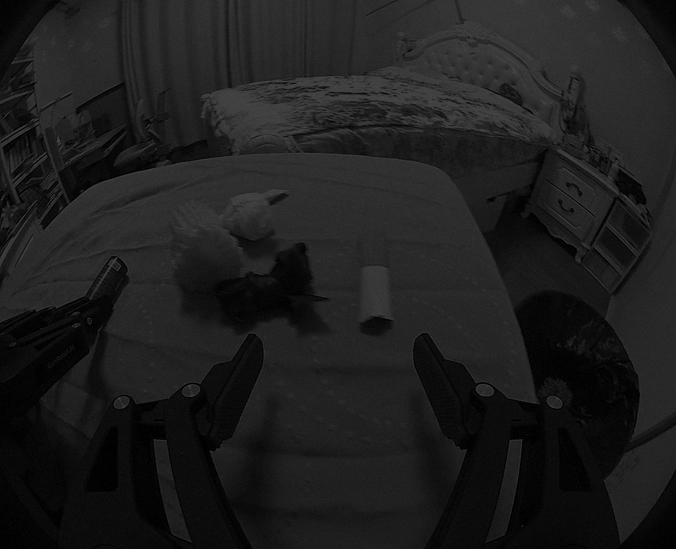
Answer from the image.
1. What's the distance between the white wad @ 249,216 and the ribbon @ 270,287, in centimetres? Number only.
7
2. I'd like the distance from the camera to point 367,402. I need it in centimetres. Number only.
12
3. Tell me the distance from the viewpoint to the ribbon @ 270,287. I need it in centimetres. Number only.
16
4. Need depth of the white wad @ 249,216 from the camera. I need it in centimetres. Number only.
19
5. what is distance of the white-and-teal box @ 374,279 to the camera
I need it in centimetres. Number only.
17
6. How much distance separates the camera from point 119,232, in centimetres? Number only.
23
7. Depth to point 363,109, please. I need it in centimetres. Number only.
58
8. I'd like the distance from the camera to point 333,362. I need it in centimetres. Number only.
14
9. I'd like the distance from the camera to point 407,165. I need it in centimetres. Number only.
33
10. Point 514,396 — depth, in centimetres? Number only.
12
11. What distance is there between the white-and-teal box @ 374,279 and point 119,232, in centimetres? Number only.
30
